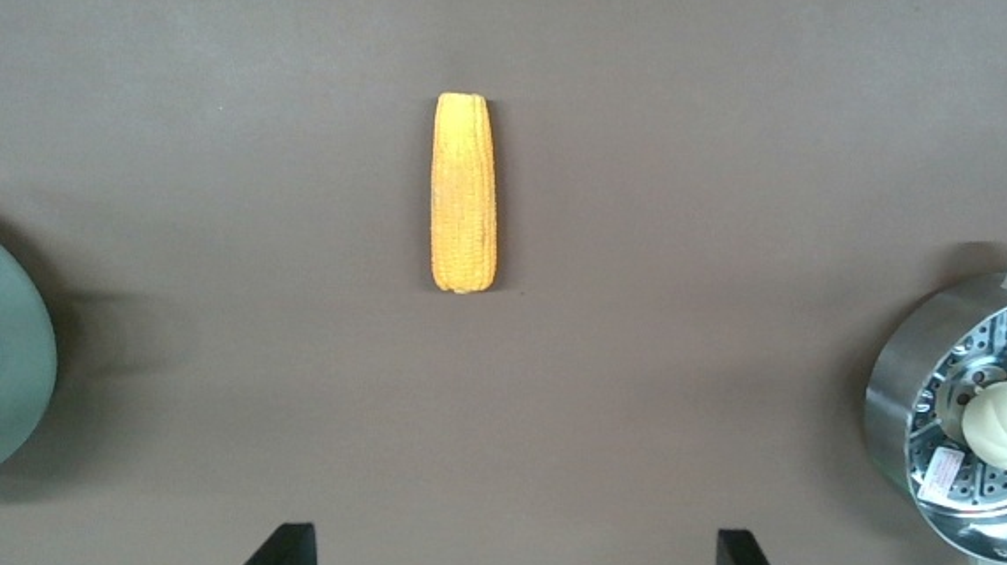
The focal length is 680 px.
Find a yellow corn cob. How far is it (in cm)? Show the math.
Pixel: (463, 183)
Edges: (463, 94), (463, 291)
Apparent size = 291 - 94 = 197 px
Real size ≈ 15.1 cm
Depth = focal length * real size / apparent size = 680 * 15.1 / 197 = 52.1 cm
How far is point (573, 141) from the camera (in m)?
0.55
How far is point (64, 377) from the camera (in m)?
0.58
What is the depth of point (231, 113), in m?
0.54
